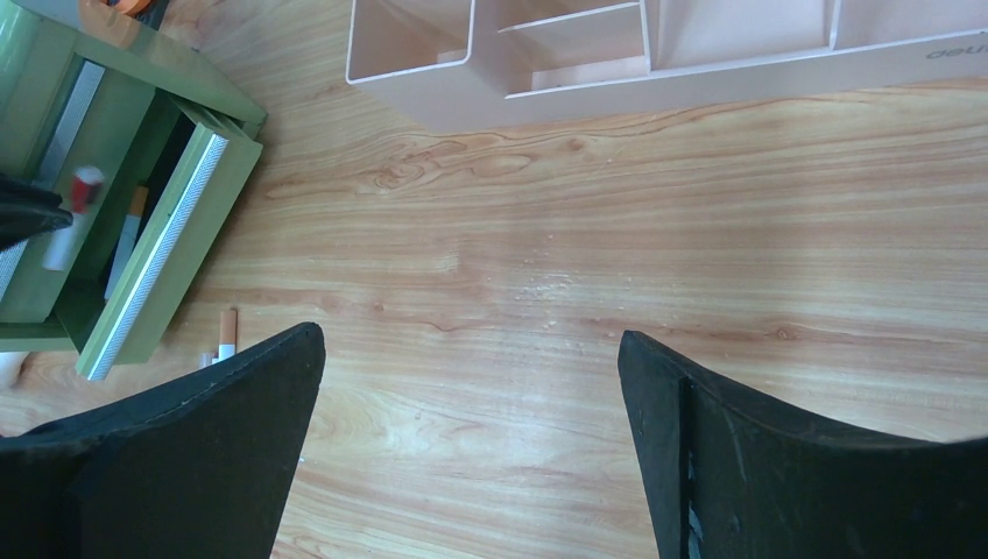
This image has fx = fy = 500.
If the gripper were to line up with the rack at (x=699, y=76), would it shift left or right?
Looks like right.
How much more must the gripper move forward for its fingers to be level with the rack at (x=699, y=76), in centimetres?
15.4 cm more.
